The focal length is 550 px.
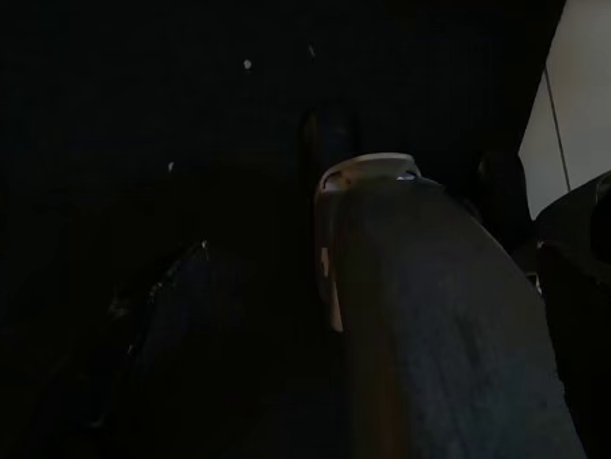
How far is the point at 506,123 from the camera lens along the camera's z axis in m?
0.611

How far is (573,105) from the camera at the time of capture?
0.629 meters

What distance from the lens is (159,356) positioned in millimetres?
85

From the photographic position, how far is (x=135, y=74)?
1.792 feet

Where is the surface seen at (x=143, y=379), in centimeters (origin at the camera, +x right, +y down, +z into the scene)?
(-2.3, 2.1, 8.0)

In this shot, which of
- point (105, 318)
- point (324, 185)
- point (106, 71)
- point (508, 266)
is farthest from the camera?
point (106, 71)

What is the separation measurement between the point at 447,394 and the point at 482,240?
0.268 feet

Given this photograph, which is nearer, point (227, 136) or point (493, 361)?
point (493, 361)

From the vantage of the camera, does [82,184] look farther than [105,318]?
Yes

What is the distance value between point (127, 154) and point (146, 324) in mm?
506

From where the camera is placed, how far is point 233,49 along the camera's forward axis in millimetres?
554

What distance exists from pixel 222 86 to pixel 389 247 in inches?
16.43

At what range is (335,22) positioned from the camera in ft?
1.845

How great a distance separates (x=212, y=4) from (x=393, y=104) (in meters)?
0.214

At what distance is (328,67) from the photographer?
0.569 metres

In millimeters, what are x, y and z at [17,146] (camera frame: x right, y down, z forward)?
(-278, -80, 539)

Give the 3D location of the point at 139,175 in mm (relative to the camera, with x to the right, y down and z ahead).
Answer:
(-166, -55, 562)

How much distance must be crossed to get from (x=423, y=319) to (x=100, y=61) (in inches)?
19.42

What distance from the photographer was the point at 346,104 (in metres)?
0.579

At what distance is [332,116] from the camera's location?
1.854 ft

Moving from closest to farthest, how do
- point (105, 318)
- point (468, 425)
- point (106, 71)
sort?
point (105, 318)
point (468, 425)
point (106, 71)

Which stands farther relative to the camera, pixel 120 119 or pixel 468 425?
pixel 120 119

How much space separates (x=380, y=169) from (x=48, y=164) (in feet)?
1.195
